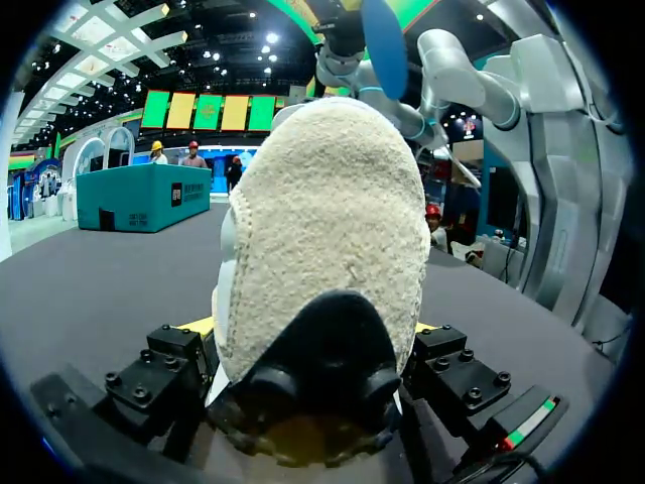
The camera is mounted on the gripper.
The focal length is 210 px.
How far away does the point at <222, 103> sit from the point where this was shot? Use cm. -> 494cm or so.
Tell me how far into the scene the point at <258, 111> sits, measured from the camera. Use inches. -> I'd estimate 210in.
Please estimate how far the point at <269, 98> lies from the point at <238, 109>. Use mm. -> Approximately 997mm.
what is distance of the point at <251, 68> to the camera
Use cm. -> Somewhere near 460cm.
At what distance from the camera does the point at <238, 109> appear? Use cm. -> 515cm, roughly.
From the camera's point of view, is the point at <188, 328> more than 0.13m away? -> No
